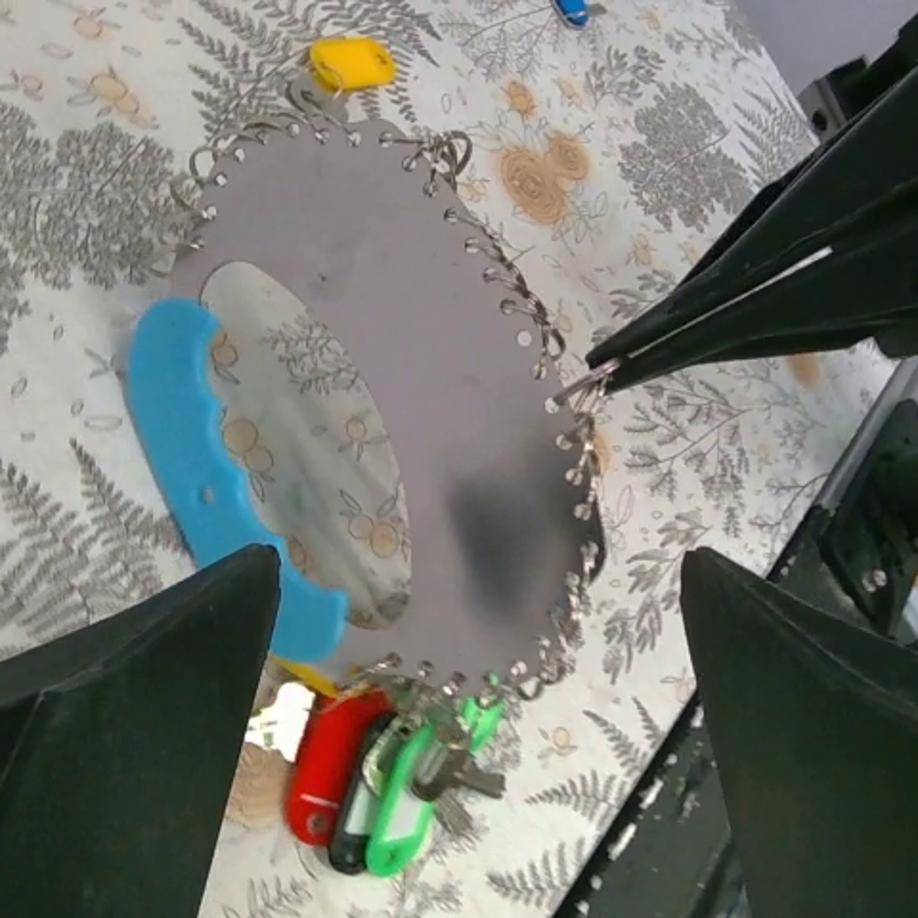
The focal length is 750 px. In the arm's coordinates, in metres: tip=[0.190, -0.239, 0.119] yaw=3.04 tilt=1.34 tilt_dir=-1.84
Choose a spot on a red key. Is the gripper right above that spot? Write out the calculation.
Red key: pixel (326, 760)
Where the gripper would land: (315, 629)
Offset right in the image ~ 0.015 m
Offset up in the image ~ -0.034 m
Image right, in the arm's axes = (cos(yaw), sin(yaw)) = (cos(3.04), sin(3.04)) = (-0.995, 0.101)
Image up, in the arm's axes = (-sin(yaw), cos(yaw)) = (-0.101, -0.995)
Move = offset right * image right + offset up * image up = 0.015 * (-0.995, 0.101) + (-0.034) * (-0.101, -0.995) = (-0.011, 0.035) m
New position = tip + move = (0.190, -0.239) + (-0.011, 0.035) = (0.179, -0.204) m
Length of the move = sqrt((-0.011)**2 + 0.035**2) = 0.037 m
Lined up (within 0.02 m)? 0.037 >= 0.02, so no
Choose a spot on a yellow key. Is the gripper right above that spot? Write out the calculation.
Yellow key: pixel (347, 65)
Where the gripper would land: (315, 629)
Offset right in the image ~ -0.005 m (measured parallel to the ground, though from here the point appears right of the landing spot)
Offset up in the image ~ 0.242 m
Image right, in the arm's axes = (cos(yaw), sin(yaw)) = (cos(3.04), sin(3.04)) = (-0.995, 0.101)
Image up, in the arm's axes = (-sin(yaw), cos(yaw)) = (-0.101, -0.995)
Move = offset right * image right + offset up * image up = -0.005 * (-0.995, 0.101) + 0.242 * (-0.101, -0.995) = (-0.019, -0.241) m
New position = tip + move = (0.190, -0.239) + (-0.019, -0.241) = (0.171, -0.480) m
Length of the move = sqrt((-0.019)**2 + (-0.241)**2) = 0.242 m
Lined up (within 0.02 m)? 0.242 >= 0.02, so no
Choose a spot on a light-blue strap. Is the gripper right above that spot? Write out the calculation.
Light-blue strap: pixel (176, 412)
Where the gripper would land: (315, 629)
Offset right in the image ~ -0.045 m
Offset up in the image ~ 0.061 m
Image right, in the arm's axes = (cos(yaw), sin(yaw)) = (cos(3.04), sin(3.04)) = (-0.995, 0.101)
Image up, in the arm's axes = (-sin(yaw), cos(yaw)) = (-0.101, -0.995)
Move = offset right * image right + offset up * image up = -0.045 * (-0.995, 0.101) + 0.061 * (-0.101, -0.995) = (0.039, -0.065) m
New position = tip + move = (0.190, -0.239) + (0.039, -0.065) = (0.229, -0.304) m
Length of the move = sqrt(0.039**2 + (-0.065)**2) = 0.076 m
Lined up (within 0.02 m)? 0.076 >= 0.02, so no
